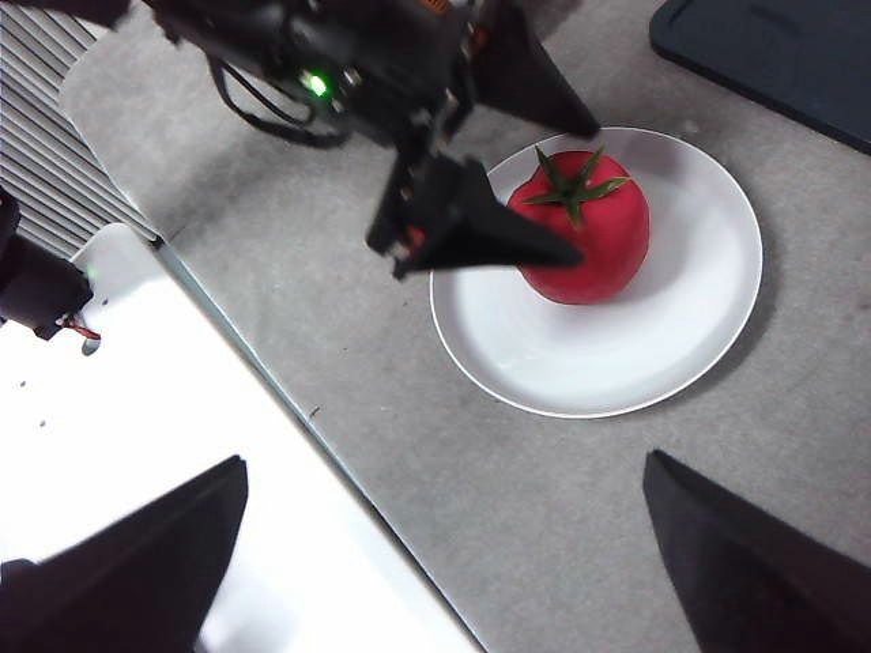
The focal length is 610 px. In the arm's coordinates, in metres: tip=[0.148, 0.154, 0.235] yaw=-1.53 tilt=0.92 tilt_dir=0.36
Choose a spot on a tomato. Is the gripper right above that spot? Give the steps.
Tomato: pixel (581, 196)
Going straight down, the gripper lands at: (610, 580)
Error right in the picture ≈ 0.016 m (measured parallel to the ground, though from here the point appears left of the landing spot)
Error up in the picture ≈ 0.173 m
Picture right, in the arm's axes = (cos(yaw), sin(yaw)) = (cos(-1.53), sin(-1.53)) = (0.041, -0.999)
Picture up, in the arm's axes = (-sin(yaw), cos(yaw)) = (0.999, 0.041)
Move = error right · picture right + error up · picture up = 0.016 · (0.041, -0.999) + 0.173 · (0.999, 0.041) = (0.173, -0.009) m
New position = tip + move = (0.148, 0.154) + (0.173, -0.009) = (0.321, 0.145) m
Length of the move = √(0.173² + (-0.009)²) = 0.173 m
Lined up (within 0.02 m)? 0.173 ≥ 0.02, so no
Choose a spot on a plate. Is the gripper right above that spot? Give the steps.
Plate: pixel (613, 357)
Going straight down, the gripper lands at: (610, 580)
Error right in the picture ≈ 0.016 m
Error up in the picture ≈ 0.113 m
Picture right, in the arm's axes = (cos(yaw), sin(yaw)) = (cos(-1.53), sin(-1.53)) = (0.041, -0.999)
Picture up, in the arm's axes = (-sin(yaw), cos(yaw)) = (0.999, 0.041)
Move = error right · picture right + error up · picture up = 0.016 · (0.041, -0.999) + 0.113 · (0.999, 0.041) = (0.114, -0.011) m
New position = tip + move = (0.148, 0.154) + (0.114, -0.011) = (0.262, 0.143) m
Length of the move = √(0.114² + (-0.011)²) = 0.115 m
Lined up (within 0.02 m)? 0.115 ≥ 0.02, so no
